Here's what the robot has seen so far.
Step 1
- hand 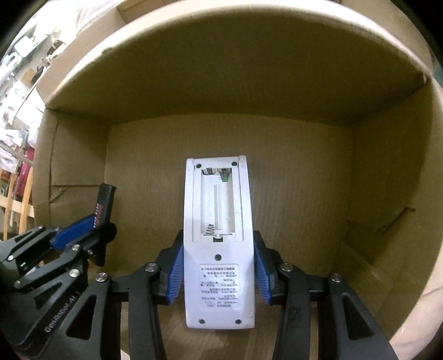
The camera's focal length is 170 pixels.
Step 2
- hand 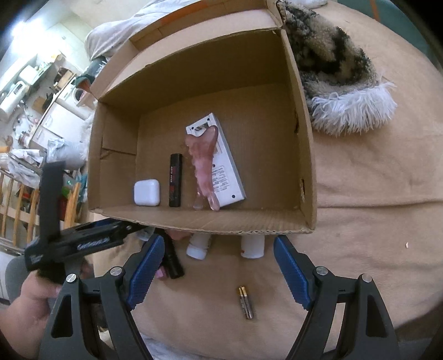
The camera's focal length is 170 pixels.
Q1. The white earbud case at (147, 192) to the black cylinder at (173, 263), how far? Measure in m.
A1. approx. 0.119 m

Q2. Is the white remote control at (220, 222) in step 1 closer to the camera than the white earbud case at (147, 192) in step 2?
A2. yes

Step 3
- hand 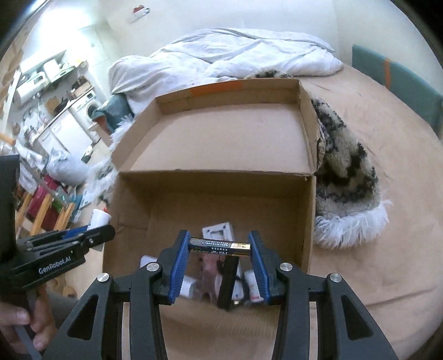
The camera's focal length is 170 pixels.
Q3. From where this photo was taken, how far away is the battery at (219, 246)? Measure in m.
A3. approx. 0.106 m

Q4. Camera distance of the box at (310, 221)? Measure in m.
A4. approx. 0.149 m

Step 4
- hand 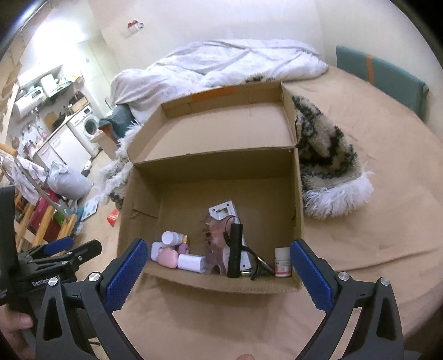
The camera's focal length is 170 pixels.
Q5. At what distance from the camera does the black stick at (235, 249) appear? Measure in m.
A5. approx. 0.248 m

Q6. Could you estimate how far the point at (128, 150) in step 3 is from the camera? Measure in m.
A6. approx. 0.264 m

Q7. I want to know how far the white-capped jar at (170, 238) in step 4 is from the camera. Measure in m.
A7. approx. 0.282 m

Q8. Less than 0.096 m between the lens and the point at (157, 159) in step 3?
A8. no

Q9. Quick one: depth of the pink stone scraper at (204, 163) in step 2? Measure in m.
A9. approx. 0.201 m

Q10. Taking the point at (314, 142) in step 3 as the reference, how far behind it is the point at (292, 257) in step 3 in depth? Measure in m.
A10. approx. 0.066 m

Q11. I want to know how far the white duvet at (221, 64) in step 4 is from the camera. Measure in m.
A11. approx. 0.900 m

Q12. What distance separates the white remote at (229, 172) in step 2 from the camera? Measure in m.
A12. approx. 0.201 m

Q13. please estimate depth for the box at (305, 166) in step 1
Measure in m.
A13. approx. 0.116 m

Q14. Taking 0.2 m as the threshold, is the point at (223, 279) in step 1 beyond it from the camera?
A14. no

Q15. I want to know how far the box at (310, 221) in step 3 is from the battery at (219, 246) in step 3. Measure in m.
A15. approx. 0.099 m

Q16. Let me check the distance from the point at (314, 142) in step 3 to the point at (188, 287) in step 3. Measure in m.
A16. approx. 0.252 m

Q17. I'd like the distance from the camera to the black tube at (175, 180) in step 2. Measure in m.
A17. approx. 0.245 m

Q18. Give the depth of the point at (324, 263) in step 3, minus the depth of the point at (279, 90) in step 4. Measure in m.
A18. -0.075 m

